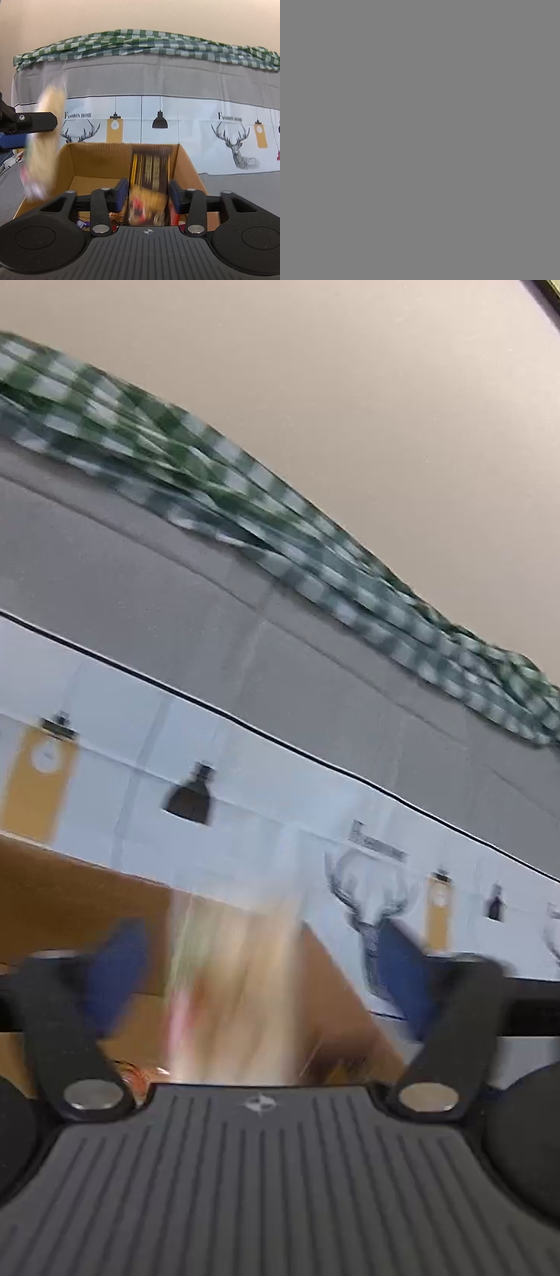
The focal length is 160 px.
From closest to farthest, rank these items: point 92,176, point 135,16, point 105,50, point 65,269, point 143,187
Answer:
point 65,269
point 143,187
point 92,176
point 105,50
point 135,16

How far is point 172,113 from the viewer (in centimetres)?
58.3

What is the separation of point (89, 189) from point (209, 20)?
36.63 inches

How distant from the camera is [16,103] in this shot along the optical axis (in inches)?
20.44

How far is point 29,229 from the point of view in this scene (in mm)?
47

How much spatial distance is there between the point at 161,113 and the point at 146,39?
0.308 meters

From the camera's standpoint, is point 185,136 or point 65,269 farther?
point 185,136

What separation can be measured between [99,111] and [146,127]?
189 mm

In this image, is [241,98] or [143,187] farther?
[241,98]

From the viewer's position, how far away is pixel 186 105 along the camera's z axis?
0.581m

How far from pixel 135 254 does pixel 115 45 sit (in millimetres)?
652

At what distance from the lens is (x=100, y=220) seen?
0.063m

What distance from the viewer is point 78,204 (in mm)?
84

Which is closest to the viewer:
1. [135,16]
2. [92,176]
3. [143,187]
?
[143,187]

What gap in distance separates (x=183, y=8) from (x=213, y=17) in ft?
0.550

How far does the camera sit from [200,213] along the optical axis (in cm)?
6.6

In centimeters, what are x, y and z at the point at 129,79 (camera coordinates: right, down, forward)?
(-3.9, -23.0, 57.8)

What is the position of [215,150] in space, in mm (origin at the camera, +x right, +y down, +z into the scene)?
(275, 37, 543)

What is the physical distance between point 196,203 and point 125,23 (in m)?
0.841

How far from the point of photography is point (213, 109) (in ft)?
1.895

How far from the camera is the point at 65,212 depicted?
6.6cm

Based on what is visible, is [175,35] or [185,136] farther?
[175,35]

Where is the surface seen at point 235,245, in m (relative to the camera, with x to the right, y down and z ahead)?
(0.033, 0.037, 0.040)
